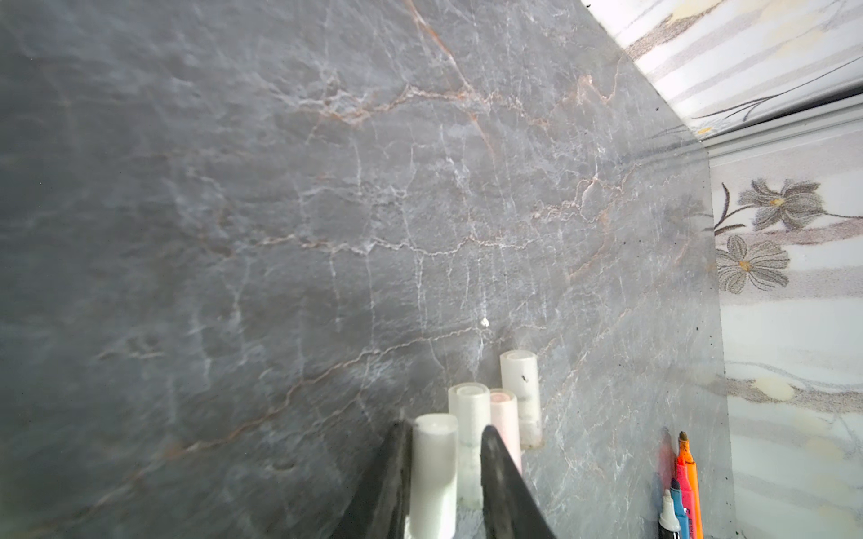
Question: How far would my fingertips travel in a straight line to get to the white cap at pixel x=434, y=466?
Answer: About 0.008 m

